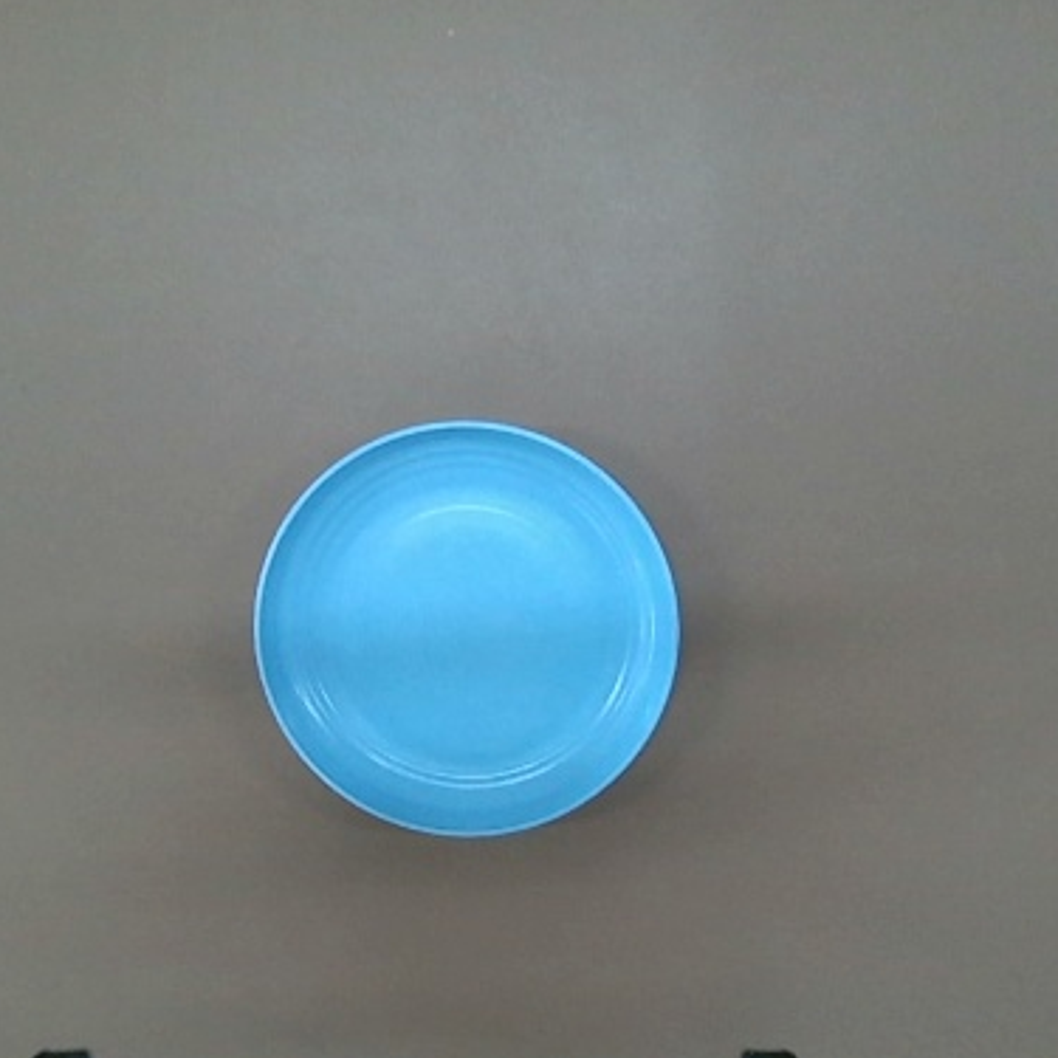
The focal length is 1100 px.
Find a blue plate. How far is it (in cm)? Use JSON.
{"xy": [464, 607], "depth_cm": 52.1}
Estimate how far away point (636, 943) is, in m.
0.565
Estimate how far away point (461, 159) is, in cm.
48.1
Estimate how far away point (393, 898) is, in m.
0.562
